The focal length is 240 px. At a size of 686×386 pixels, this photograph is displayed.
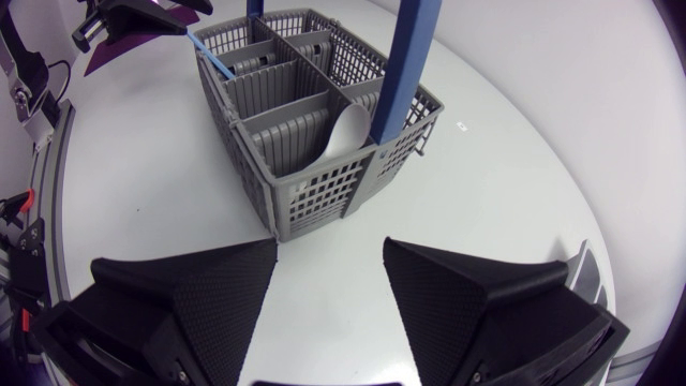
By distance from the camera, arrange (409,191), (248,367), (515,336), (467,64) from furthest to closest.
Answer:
(467,64) → (409,191) → (248,367) → (515,336)

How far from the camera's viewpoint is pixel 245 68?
0.213 m

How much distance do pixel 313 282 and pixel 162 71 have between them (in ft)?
1.420

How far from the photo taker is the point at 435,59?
18.77 inches

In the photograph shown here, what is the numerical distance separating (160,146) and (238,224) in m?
0.158

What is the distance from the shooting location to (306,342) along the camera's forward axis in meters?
0.175

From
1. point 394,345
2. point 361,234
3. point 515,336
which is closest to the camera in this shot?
point 515,336

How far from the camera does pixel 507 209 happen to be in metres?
0.283

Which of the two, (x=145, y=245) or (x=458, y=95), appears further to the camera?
(x=458, y=95)

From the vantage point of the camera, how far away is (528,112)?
0.440 m

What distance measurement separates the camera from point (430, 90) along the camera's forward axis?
0.395 meters

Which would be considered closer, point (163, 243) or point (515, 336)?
point (515, 336)

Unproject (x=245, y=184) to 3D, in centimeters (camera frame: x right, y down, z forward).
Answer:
(-7.8, 0.4, 20.8)

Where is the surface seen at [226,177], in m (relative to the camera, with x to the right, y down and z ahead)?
(-0.115, -0.003, 0.246)

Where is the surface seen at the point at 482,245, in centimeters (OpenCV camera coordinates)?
(18.2, 7.8, 24.9)

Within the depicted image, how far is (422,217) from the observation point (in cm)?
25.7

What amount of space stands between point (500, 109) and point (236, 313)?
0.564 meters

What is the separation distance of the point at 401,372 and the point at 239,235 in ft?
0.667

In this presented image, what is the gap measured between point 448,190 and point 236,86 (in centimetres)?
26.3

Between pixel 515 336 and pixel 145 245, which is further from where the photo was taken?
pixel 145 245

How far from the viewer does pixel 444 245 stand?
0.243 m

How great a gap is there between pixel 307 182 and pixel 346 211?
88mm

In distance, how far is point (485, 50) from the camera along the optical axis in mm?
465
